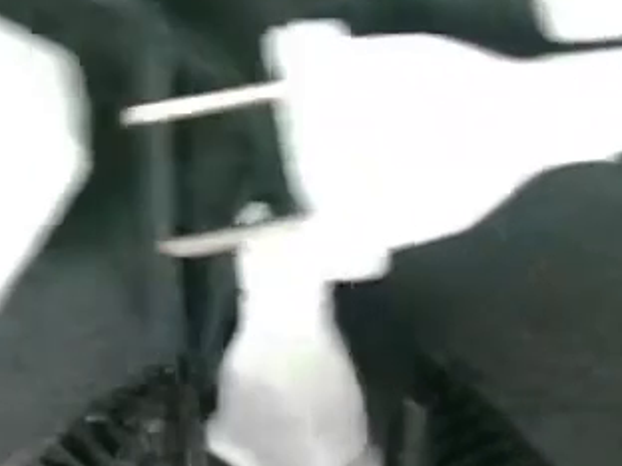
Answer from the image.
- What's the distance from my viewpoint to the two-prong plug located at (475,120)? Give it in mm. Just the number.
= 94
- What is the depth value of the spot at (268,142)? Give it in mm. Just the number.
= 105
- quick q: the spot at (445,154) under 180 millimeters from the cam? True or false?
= True
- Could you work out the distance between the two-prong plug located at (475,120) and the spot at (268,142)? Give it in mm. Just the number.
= 24
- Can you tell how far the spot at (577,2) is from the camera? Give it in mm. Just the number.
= 91
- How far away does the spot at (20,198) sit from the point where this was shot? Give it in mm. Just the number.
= 97
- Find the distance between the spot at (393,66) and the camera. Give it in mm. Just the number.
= 94
